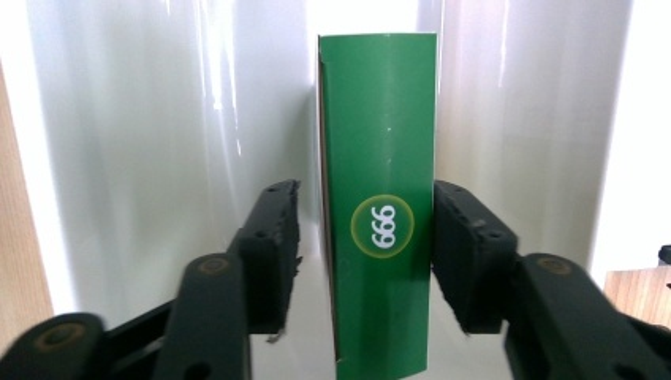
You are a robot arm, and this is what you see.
Query: Would pixel (176, 26) be farther from the viewpoint than the carton? If something is missing from the image, reply 'None'.
Result: yes
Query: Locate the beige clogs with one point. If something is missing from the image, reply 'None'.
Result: None
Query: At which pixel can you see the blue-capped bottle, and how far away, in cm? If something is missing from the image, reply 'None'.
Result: None
Query: What's the straight distance from pixel (272, 174) over to pixel (519, 211)? A rough figure will do. Tell me briefly.
Result: About 17 centimetres apart.
